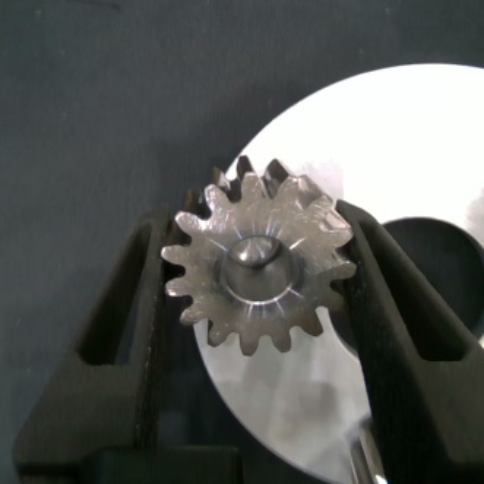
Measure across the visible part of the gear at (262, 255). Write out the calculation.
True size ≈ 3.8 cm
Opposite edges: (209, 325), (316, 185)
Apparent size = √((316 - 209)² + (325 - 185)²) = 176 px
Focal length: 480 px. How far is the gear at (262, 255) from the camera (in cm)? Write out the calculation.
Distance = focal length · true size / apparent size = 480 · 3.8 / 176 = 10.4 cm
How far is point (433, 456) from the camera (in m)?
0.07
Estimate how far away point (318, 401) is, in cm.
15.0
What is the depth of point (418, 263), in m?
0.14
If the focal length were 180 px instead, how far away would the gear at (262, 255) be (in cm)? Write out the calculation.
Distance = focal length · true size / apparent size = 180 · 3.8 / 176 = 3.9 cm
